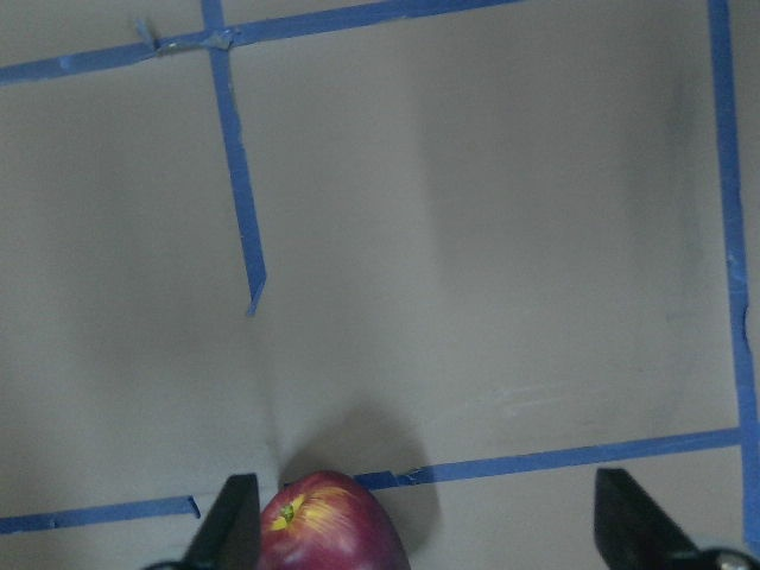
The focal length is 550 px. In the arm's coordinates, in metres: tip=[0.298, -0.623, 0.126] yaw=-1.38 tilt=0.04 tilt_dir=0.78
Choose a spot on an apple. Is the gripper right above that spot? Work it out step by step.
Apple: at (323, 523)
Where the gripper would land: (413, 382)
Offset right in the picture ≈ -0.043 m
Offset up in the picture ≈ -0.058 m
Picture right, in the arm's axes = (cos(yaw), sin(yaw)) = (cos(-1.38), sin(-1.38)) = (0.190, -0.982)
Picture up, in the arm's axes = (-sin(yaw), cos(yaw)) = (0.982, 0.190)
Move = offset right × picture right + offset up × picture up = -0.043 × (0.190, -0.982) + (-0.058) × (0.982, 0.190) = (-0.065, 0.031) m
New position = tip + move = (0.298, -0.623) + (-0.065, 0.031) = (0.233, -0.592) m
Length of the move = √((-0.065)² + 0.031²) = 0.072 m
Lined up (within 0.02 m)? 0.072 ≥ 0.02, so no
